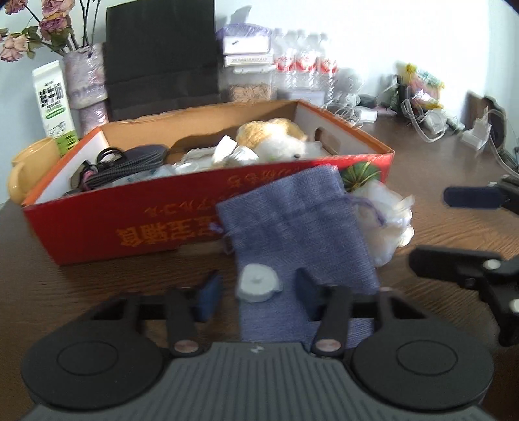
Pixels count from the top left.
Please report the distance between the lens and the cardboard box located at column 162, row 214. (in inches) I'd say 6.6in.
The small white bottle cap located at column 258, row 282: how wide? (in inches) Maybe 1.2in.
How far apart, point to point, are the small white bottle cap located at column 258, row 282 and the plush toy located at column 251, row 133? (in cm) About 17.8cm.
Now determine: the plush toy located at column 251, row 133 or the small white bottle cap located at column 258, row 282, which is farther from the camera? It would be the plush toy.
